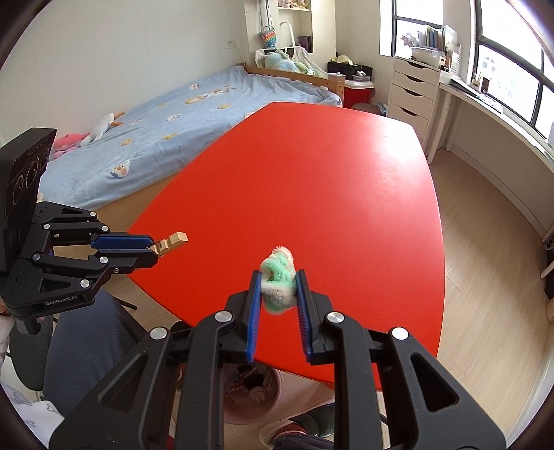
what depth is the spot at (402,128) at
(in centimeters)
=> 52.2 cm
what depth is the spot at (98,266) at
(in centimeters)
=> 11.1 cm
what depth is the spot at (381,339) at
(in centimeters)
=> 6.8 cm
